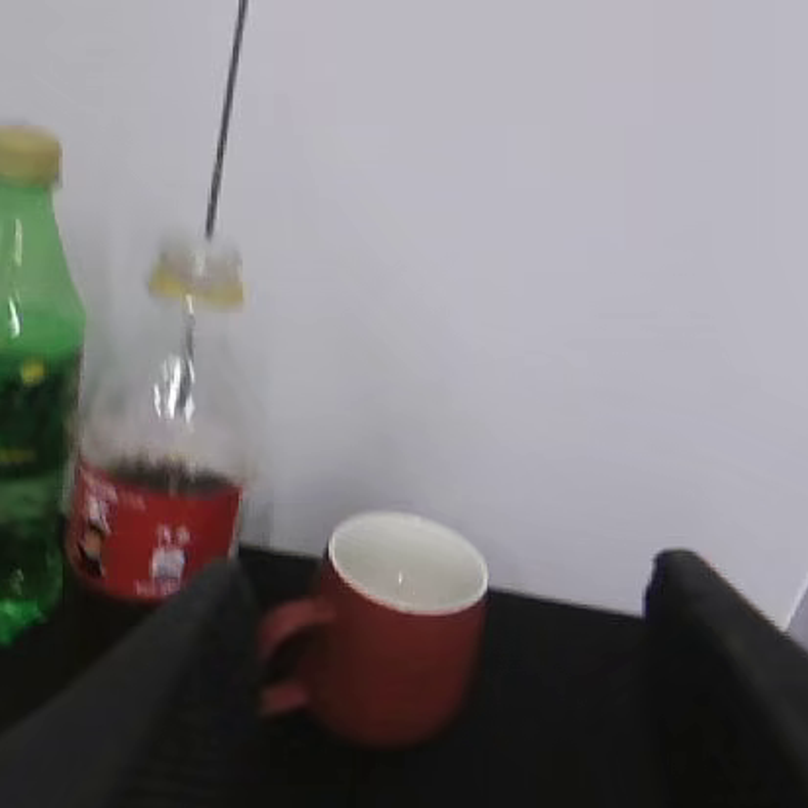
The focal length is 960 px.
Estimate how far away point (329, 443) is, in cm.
56.0
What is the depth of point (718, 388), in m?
0.565
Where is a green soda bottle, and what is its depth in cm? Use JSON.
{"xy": [2, 312], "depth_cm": 39.6}
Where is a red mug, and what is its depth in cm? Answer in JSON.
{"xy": [394, 611], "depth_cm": 40.5}
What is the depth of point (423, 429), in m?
0.561
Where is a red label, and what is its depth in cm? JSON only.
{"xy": [137, 542], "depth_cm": 36.7}
